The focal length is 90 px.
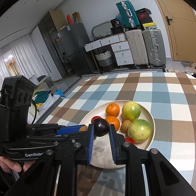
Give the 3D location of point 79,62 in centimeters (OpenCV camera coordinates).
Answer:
(-55.1, -105.2, 258.8)

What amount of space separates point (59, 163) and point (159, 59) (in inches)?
79.13

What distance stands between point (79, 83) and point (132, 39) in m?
1.634

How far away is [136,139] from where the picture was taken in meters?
0.164

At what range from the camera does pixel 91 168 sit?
0.171 m

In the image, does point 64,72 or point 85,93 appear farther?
point 64,72

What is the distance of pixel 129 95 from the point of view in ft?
1.157

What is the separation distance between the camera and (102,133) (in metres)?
0.125

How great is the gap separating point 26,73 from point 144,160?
4.256m

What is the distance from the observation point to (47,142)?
0.091m

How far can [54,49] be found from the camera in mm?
2951

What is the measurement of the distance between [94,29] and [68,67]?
1.708m

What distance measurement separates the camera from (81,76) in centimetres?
275.6

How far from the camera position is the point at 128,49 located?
1.662 meters

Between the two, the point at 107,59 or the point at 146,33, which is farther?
the point at 107,59

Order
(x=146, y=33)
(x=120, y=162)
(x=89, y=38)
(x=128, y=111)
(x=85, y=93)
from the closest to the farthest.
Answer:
(x=120, y=162) < (x=128, y=111) < (x=85, y=93) < (x=146, y=33) < (x=89, y=38)

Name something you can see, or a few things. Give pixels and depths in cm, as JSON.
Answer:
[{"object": "dark purple fruit", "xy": [100, 127], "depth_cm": 12.3}]

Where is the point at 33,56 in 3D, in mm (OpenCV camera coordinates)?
(-2805, -1868, 2997)
